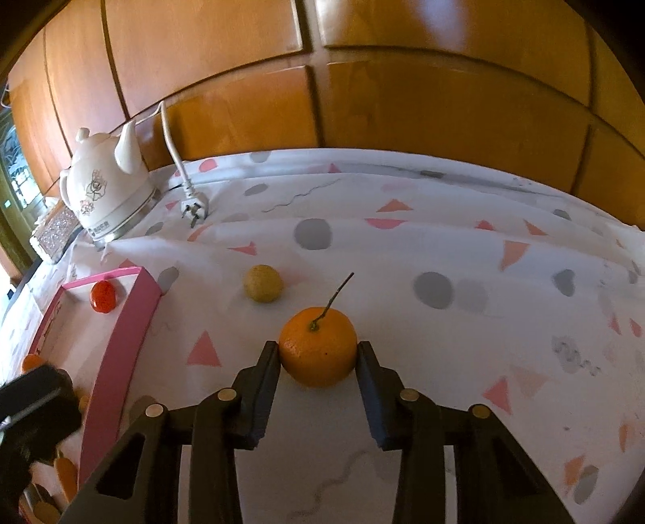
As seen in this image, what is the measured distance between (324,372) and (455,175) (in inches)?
10.85

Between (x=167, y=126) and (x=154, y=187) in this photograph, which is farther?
(x=154, y=187)

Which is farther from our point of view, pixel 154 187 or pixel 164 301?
pixel 154 187

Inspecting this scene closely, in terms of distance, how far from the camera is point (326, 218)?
0.188m

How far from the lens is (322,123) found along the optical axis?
27.2cm

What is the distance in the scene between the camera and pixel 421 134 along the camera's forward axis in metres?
0.244

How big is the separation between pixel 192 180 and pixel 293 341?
0.341 m

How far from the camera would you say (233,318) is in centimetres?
15.9

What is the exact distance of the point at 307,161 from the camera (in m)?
0.286

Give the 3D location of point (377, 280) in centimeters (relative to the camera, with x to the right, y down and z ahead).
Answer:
(4.2, -0.1, 16.8)

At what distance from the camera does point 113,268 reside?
219 mm

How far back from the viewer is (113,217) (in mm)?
268

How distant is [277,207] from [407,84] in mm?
211

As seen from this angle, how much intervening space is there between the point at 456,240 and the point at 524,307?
0.076m

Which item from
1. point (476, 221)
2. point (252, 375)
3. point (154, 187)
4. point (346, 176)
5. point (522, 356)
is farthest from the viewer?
point (154, 187)

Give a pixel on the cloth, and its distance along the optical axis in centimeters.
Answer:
[444, 250], 16.5 centimeters

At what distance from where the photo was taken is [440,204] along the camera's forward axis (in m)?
0.216

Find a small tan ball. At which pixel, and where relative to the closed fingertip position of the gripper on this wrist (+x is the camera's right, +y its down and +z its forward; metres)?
(262,282), offset (-0.036, -0.036, 0.029)

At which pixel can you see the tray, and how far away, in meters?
(117, 343), 0.124 meters

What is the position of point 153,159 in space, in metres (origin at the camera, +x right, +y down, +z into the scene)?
(-0.319, -0.238, 0.363)

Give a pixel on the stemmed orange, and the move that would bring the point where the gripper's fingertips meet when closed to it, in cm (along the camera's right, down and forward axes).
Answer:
(317, 346), offset (-0.1, -0.9, -2.7)
